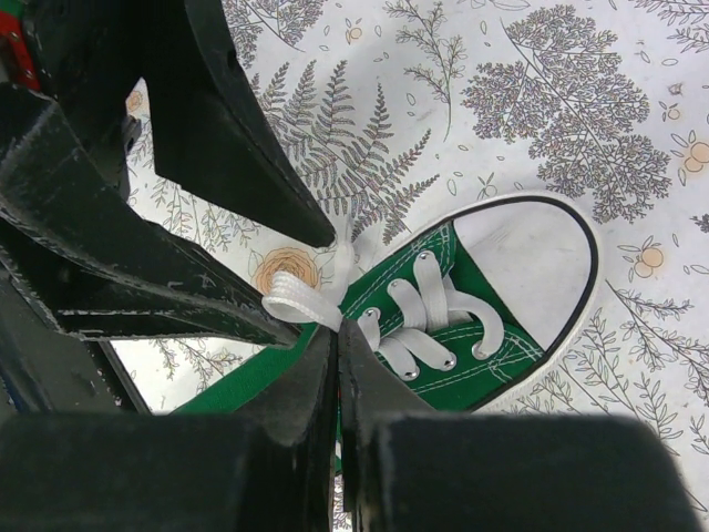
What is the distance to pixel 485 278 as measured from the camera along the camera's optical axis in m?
0.215

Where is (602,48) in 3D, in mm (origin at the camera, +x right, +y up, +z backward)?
(136, 120, -266)

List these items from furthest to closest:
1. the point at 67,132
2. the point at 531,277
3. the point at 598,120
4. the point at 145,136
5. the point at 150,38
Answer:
the point at 145,136 > the point at 598,120 > the point at 531,277 > the point at 150,38 > the point at 67,132

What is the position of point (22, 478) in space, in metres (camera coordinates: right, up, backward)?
(-0.022, -0.014, -0.031)

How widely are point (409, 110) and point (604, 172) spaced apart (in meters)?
0.111

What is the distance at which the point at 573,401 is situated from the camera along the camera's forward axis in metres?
0.239

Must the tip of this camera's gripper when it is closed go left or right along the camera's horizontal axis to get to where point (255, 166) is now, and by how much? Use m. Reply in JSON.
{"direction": "left", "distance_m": 0.030}

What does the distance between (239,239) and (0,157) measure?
0.687 ft

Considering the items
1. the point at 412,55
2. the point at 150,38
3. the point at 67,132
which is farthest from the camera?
the point at 412,55

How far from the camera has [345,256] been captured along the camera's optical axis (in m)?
0.270

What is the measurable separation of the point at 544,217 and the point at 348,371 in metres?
0.150

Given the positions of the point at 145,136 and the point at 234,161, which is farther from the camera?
the point at 145,136

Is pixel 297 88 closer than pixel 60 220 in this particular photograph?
No

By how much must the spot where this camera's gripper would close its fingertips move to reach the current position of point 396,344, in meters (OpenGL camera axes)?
(0.023, -0.014, -0.057)

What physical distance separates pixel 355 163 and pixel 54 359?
228 mm

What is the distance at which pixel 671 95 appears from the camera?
10.03 inches

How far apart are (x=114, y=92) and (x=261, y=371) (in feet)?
0.438

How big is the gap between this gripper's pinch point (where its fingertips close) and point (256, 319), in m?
0.030

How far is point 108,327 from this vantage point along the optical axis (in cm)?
16.0

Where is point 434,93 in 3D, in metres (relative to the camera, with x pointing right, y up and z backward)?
(0.047, 0.100, -0.281)

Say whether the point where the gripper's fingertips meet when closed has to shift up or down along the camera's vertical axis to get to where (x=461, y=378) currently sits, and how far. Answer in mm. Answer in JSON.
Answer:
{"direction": "down", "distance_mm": 31}

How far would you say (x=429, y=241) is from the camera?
22.6 cm

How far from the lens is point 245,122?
155 millimetres

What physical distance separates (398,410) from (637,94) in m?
0.256

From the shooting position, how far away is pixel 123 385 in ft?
0.946

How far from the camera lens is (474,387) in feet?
0.717

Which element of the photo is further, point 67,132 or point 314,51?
point 314,51
